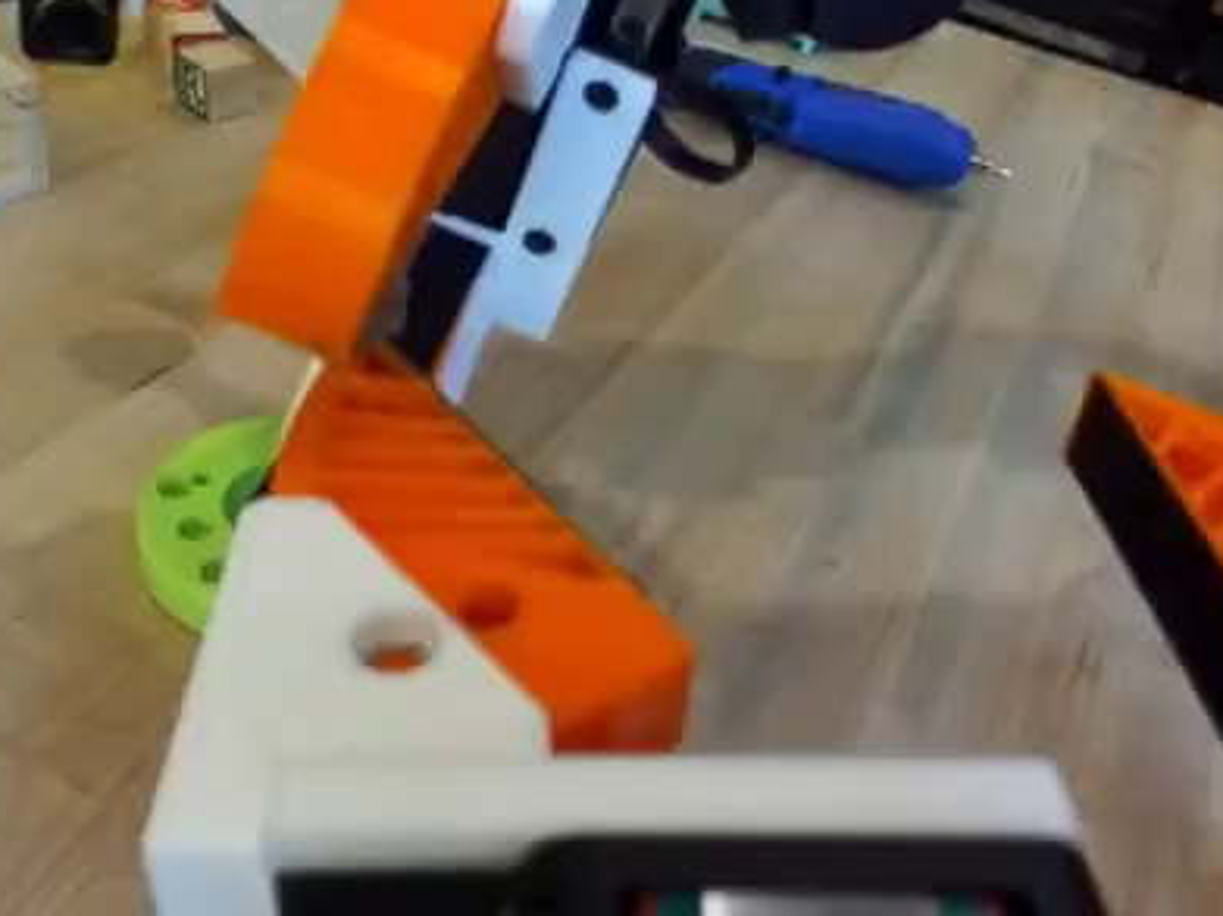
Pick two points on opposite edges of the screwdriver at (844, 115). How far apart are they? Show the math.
Physical size ≈ 4.3 cm
Edges: (831, 163), (853, 88)
Apparent size = √((853 - 831)² + (163 - 88)²) = 78 px
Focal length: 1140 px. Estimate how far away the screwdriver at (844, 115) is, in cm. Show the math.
Distance from the camera = focal length × physical size / apparent size = 1140 × 4.3 / 78 = 62.8 cm
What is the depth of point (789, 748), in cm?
34.1
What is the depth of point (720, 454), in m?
0.444
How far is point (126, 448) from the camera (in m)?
0.397
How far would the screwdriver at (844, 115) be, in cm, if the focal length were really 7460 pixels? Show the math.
Distance from the camera = focal length × physical size / apparent size = 7460 × 4.3 / 78 = 411.3 cm
